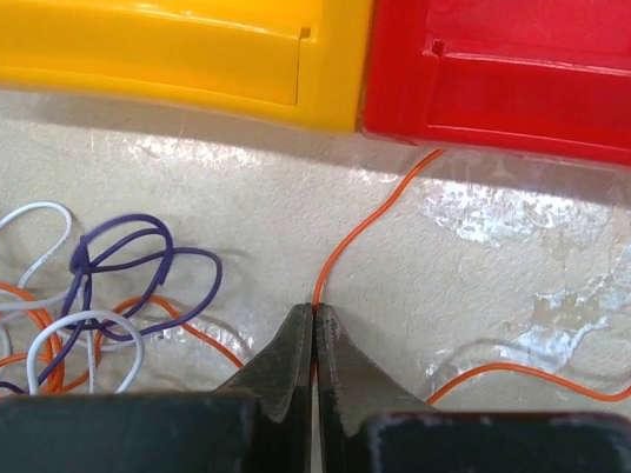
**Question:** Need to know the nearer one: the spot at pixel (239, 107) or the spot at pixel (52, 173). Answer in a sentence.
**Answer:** Pretty sure it's the spot at pixel (239, 107).

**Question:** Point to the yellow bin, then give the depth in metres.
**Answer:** (146, 54), 0.119 m

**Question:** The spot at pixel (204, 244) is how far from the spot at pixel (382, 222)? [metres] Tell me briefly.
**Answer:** About 0.059 m.

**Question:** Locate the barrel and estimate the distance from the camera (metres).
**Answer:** I don't see any barrel in this image.

